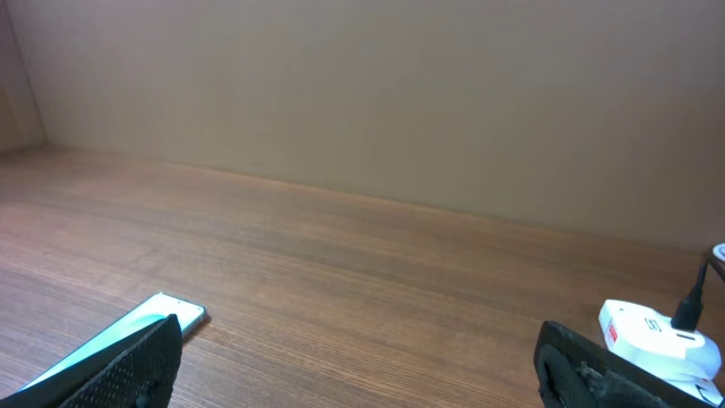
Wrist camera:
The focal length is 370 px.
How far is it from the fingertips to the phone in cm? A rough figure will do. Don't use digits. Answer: Thirty-five centimetres
